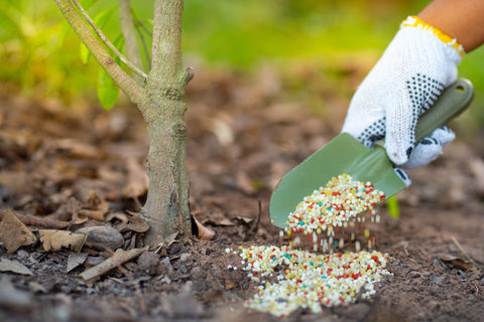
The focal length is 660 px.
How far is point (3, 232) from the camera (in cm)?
68.9
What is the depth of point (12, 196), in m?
0.87
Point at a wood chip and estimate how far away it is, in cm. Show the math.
Location: (110, 264)
Opposite edges: (82, 279), (146, 248)
Span in pixels = sqrt((146 - 82)**2 + (279 - 248)**2) = 71 px
Real span ~ 7.2 cm
Depth = focal length * real span / span in pixels = 660 * 7.2 / 71 = 66.9 cm
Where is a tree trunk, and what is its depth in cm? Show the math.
Location: (166, 171)
Opposite edges: (166, 235), (167, 97)
Span in pixels = sqrt((167 - 166)**2 + (235 - 97)**2) = 138 px
Real span ~ 15.1 cm
Depth = focal length * real span / span in pixels = 660 * 15.1 / 138 = 72.2 cm
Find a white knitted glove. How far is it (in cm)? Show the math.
Location: (405, 94)
Opposite edges: (387, 152), (430, 27)
Span in pixels = sqrt((430 - 387)**2 + (152 - 27)**2) = 132 px
Real span ~ 16.0 cm
Depth = focal length * real span / span in pixels = 660 * 16.0 / 132 = 80.0 cm
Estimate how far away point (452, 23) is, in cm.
78.5
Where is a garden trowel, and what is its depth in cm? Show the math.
Location: (360, 158)
Opposite edges: (269, 208), (473, 94)
Span in pixels = sqrt((473 - 269)**2 + (208 - 94)**2) = 234 px
Real span ~ 28.5 cm
Depth = focal length * real span / span in pixels = 660 * 28.5 / 234 = 80.4 cm
